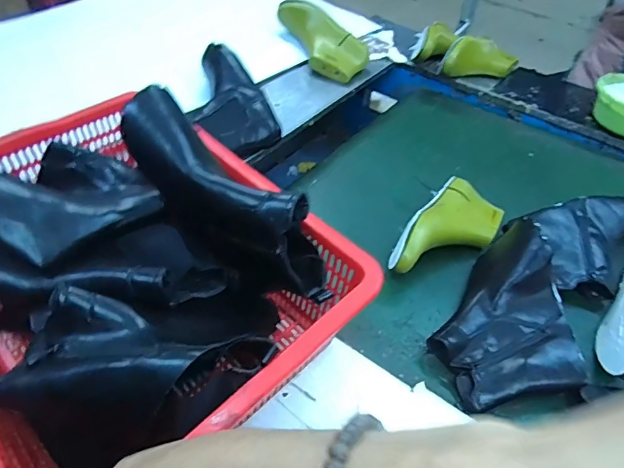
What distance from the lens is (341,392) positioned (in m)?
0.510

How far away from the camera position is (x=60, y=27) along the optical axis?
52.35 inches

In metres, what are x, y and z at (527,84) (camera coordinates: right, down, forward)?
(0.542, -0.375, 1.124)

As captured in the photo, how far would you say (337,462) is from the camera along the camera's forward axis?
0.176m

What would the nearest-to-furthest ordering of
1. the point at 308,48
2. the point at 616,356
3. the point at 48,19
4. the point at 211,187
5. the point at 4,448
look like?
1. the point at 4,448
2. the point at 211,187
3. the point at 616,356
4. the point at 308,48
5. the point at 48,19

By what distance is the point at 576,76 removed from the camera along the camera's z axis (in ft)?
3.921

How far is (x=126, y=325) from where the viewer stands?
0.438 metres

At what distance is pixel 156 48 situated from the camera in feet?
5.001

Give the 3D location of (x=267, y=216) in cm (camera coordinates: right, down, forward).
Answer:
(-4.5, -1.8, 45.3)

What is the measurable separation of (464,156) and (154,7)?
114.8cm

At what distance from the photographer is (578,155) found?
930 mm

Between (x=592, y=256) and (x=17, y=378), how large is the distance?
0.739 m

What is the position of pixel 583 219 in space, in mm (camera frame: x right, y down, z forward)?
(435, -23, 713)

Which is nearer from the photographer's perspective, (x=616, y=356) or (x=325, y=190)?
(x=616, y=356)

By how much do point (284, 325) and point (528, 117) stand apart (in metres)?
0.777

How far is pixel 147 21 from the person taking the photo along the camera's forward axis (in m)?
1.478

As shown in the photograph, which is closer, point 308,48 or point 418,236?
point 418,236

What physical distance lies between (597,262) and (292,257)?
1.612ft

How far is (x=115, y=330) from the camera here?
43.6 centimetres

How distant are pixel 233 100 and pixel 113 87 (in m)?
0.850

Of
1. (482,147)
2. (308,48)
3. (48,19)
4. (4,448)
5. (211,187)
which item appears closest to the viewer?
(4,448)

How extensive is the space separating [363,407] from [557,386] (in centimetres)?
24.4

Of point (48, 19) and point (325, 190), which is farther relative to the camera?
point (48, 19)
